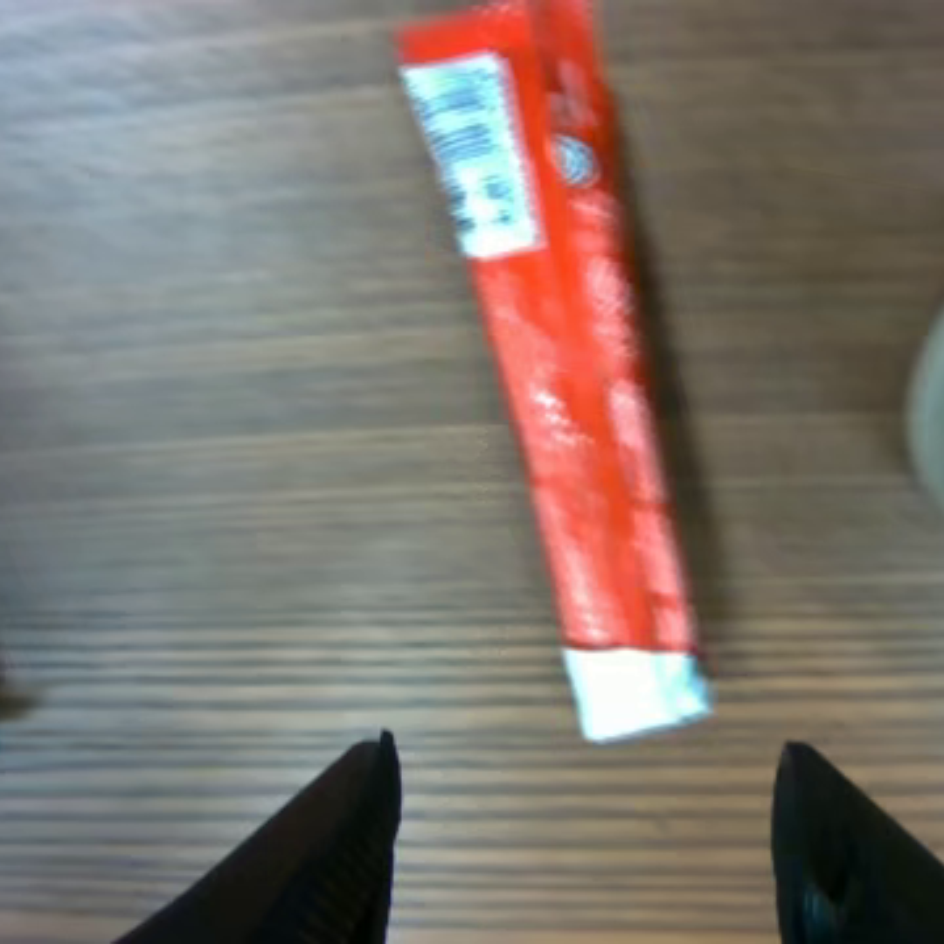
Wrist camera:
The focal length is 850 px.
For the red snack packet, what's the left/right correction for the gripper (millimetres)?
Left by 14 mm.
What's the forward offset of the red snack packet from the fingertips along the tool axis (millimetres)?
86 mm.
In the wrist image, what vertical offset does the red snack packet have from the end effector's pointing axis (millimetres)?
Up by 73 mm.
